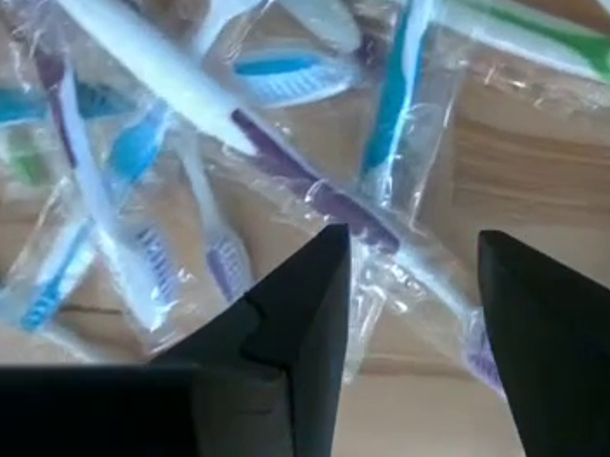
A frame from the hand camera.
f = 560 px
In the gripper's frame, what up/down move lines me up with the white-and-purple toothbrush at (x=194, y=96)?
2.0cm up
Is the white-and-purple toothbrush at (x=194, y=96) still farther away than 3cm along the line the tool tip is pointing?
yes
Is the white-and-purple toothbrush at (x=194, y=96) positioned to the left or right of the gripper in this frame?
left
